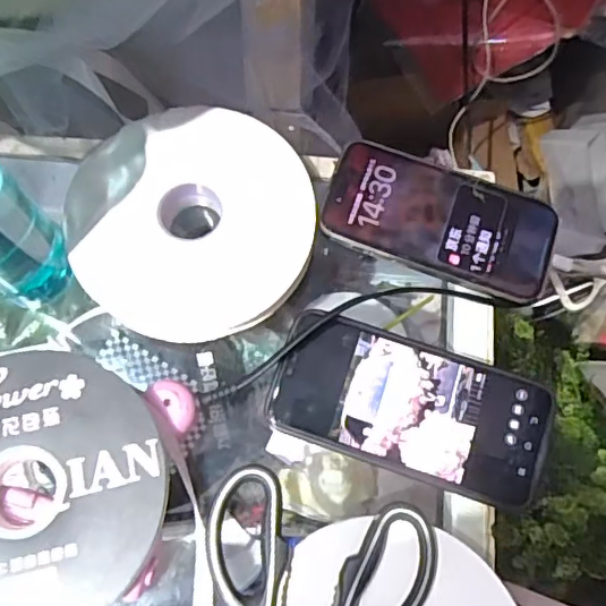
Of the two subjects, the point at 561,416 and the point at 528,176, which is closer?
the point at 561,416

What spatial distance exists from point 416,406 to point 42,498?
0.215 meters

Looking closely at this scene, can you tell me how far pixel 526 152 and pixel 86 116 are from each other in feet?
2.889

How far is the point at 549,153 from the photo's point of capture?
3.329ft

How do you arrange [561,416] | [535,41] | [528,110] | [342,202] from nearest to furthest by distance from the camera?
[342,202]
[561,416]
[535,41]
[528,110]

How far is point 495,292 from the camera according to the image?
39.6cm

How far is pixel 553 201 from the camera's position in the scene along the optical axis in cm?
106.9

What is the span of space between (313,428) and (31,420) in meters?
0.155

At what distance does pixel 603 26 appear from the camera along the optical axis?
748 mm

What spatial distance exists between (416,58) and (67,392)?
1.906 ft

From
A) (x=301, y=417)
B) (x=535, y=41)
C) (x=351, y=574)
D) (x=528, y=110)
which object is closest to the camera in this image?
(x=351, y=574)

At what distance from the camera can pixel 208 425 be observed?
38.1 cm

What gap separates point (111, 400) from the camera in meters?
0.344

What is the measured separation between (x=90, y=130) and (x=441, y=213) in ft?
0.883

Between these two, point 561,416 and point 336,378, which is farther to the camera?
point 561,416

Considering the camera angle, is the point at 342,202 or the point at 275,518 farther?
the point at 342,202

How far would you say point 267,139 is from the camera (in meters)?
0.405

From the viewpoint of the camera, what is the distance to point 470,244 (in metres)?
0.402

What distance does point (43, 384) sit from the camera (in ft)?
1.134

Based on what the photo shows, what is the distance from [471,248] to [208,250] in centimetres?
16.5

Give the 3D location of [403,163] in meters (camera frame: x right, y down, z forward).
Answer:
(0.066, -0.092, 0.416)

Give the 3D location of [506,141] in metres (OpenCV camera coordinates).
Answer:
(0.332, -0.264, 1.029)

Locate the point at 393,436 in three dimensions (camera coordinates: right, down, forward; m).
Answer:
(0.052, 0.077, 0.366)
